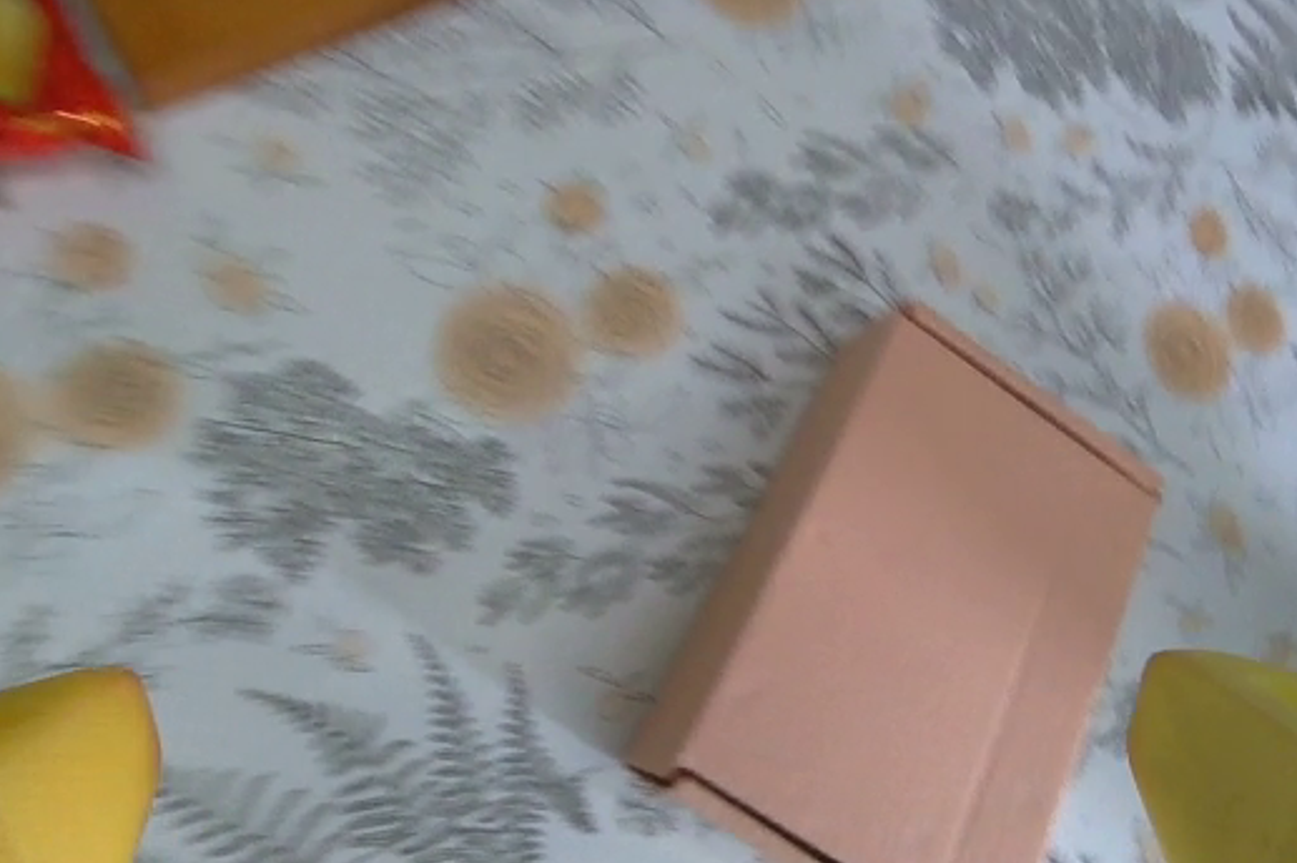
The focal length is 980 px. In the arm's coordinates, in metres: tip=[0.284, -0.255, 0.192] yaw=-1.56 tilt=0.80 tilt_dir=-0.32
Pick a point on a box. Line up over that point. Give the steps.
Box: at (874, 703)
Going straight down, the gripper lands at: (421, 674)
Gap right in the picture ≈ 0.111 m
Gap up in the picture ≈ -0.007 m
Picture right, in the arm's axes = (cos(yaw), sin(yaw)) = (cos(-1.56), sin(-1.56)) = (0.011, -1.000)
Picture up, in the arm's axes = (-sin(yaw), cos(yaw)) = (1.000, 0.011)
Move = gap right * picture right + gap up * picture up = 0.111 * (0.011, -1.000) + (-0.007) * (1.000, 0.011) = (-0.006, -0.111) m
Target = tip + move = (0.284, -0.255) + (-0.006, -0.111) = (0.278, -0.366) m
Distance to move = sqrt((-0.006)^2 + (-0.111)^2) = 0.111 m
Lined up already (within 0.02 m)? 0.111 >= 0.02, so no
